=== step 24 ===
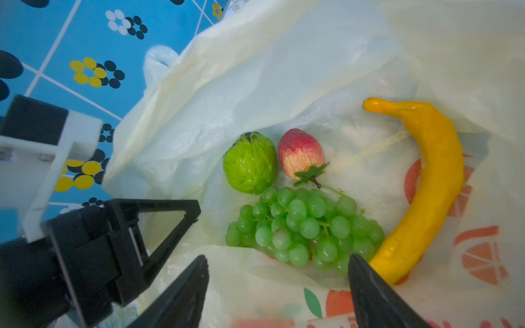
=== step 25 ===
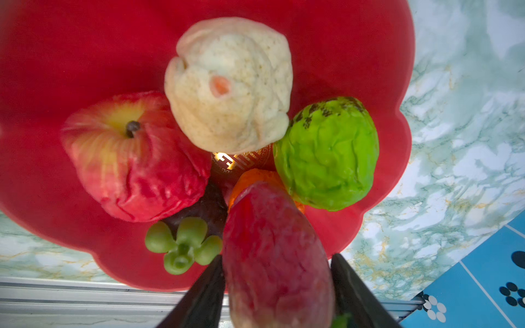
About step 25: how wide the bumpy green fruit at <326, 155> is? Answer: Approximately 0.062 metres.
